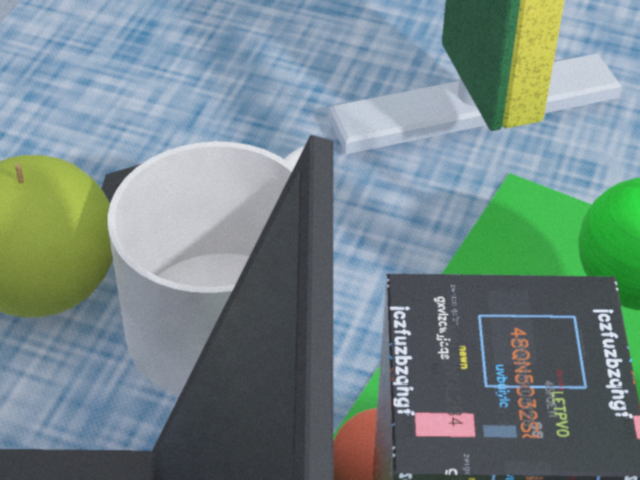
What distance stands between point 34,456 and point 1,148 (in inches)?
8.30

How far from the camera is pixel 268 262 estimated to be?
438mm

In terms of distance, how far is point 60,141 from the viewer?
71.1 cm

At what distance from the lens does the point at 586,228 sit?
551mm

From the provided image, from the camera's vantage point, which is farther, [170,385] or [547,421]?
[170,385]

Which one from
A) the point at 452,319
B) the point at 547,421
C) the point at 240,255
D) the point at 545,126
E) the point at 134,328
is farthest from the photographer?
the point at 545,126

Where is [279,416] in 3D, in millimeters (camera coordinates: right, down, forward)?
(-12, 50, 376)

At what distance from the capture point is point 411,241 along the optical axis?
663 mm

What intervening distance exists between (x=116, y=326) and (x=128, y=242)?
1.88 inches

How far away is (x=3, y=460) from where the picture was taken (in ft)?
1.825

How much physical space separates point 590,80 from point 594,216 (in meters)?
0.200

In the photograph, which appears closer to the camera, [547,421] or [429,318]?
[547,421]

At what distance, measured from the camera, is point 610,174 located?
69.8cm

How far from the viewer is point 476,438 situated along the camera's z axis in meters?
0.359

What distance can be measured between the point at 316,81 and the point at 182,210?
159 millimetres

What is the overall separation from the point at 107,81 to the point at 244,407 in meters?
0.368

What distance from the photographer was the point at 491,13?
0.604 m

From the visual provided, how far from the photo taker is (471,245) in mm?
659

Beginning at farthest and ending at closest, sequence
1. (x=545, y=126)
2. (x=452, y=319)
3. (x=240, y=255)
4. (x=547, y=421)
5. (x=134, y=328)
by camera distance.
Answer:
(x=545, y=126)
(x=240, y=255)
(x=134, y=328)
(x=452, y=319)
(x=547, y=421)

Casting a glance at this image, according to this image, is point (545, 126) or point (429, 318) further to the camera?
point (545, 126)

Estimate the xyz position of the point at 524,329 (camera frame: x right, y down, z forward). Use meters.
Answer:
(0.060, 0.026, 0.386)

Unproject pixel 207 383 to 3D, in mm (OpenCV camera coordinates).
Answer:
(-41, 53, 484)

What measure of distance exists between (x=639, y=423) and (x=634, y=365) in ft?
0.828
